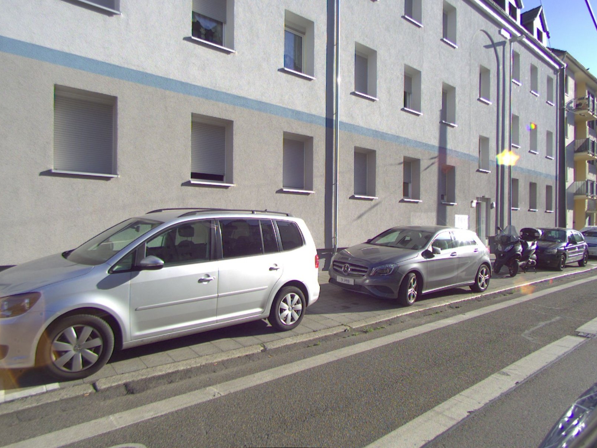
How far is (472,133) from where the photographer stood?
16.0m

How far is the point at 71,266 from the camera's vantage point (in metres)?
3.65

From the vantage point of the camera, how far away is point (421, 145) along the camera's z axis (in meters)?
13.6

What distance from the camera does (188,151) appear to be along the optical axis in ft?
25.9

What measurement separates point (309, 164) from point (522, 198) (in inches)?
562

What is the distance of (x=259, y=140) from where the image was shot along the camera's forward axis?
9071 millimetres

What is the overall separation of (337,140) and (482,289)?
5.22 m

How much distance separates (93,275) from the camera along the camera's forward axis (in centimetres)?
363

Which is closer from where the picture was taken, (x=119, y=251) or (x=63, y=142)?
(x=119, y=251)

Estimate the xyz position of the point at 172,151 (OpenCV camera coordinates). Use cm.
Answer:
(-266, -147, 768)

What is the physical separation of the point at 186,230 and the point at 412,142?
10138 millimetres

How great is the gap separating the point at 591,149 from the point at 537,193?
26.4ft

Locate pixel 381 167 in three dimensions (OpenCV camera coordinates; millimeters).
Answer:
(2663, -1768, 12061)

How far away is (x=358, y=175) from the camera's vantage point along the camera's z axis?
39.2 feet

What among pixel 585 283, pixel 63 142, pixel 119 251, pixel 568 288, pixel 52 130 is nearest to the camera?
pixel 119 251

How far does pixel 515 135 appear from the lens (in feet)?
63.8

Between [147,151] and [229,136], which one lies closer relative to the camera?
[147,151]

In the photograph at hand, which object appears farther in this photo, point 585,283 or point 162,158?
point 585,283

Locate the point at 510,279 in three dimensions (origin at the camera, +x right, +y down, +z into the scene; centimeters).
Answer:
(574, 144, 1026)

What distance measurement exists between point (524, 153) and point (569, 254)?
26.7 ft

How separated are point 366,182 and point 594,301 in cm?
648

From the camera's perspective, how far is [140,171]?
7.26 m

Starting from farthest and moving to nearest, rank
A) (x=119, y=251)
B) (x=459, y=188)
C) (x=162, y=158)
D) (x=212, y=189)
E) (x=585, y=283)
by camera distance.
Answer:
1. (x=459, y=188)
2. (x=585, y=283)
3. (x=212, y=189)
4. (x=162, y=158)
5. (x=119, y=251)
